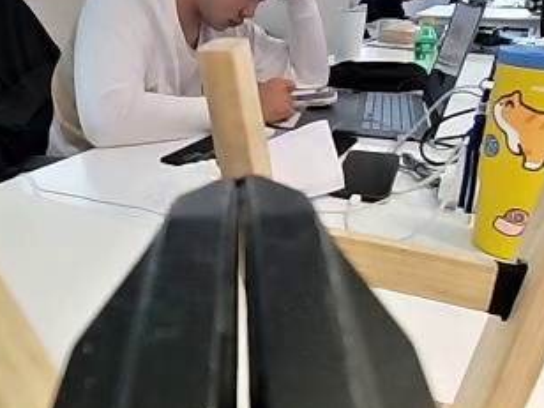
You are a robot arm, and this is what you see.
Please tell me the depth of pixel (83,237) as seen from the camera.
0.581 metres
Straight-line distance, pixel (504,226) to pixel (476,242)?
0.043 metres
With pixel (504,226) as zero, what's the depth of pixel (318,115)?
0.511 metres
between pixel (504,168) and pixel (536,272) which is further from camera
pixel (504,168)
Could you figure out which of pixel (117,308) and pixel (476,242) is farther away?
pixel (476,242)
